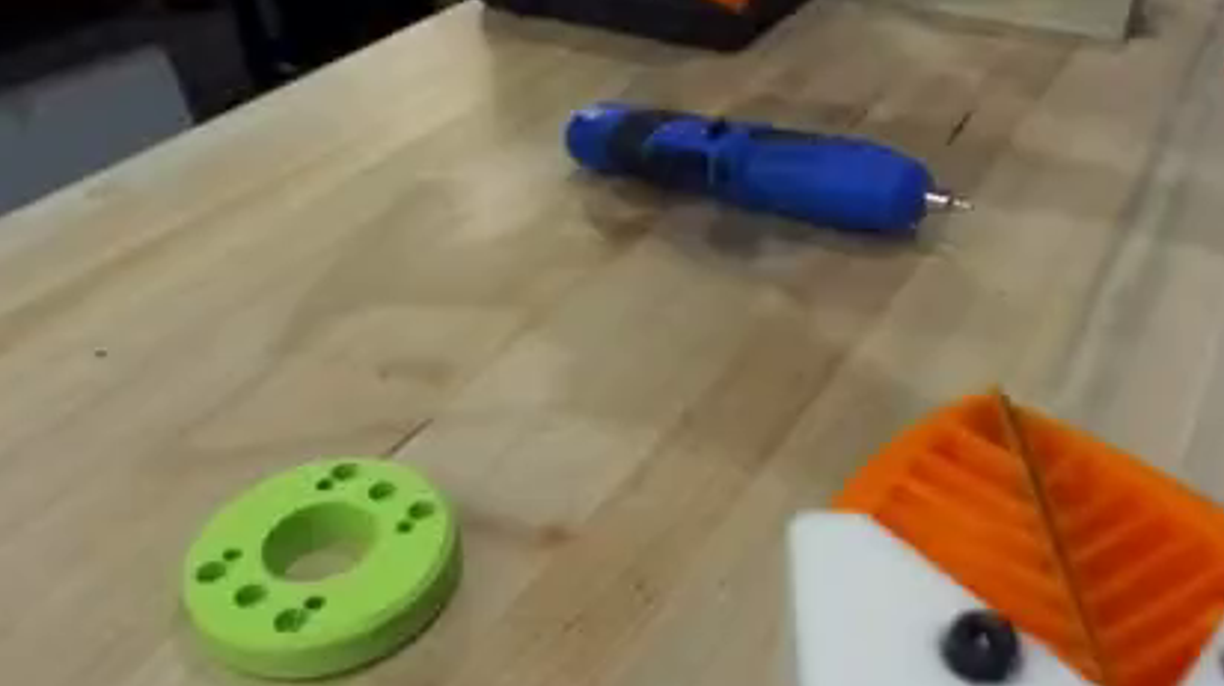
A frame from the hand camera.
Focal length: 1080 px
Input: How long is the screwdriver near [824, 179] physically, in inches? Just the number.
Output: 8.9
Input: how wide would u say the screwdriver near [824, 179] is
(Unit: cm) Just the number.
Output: 4.2
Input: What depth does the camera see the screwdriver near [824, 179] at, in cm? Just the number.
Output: 54.9
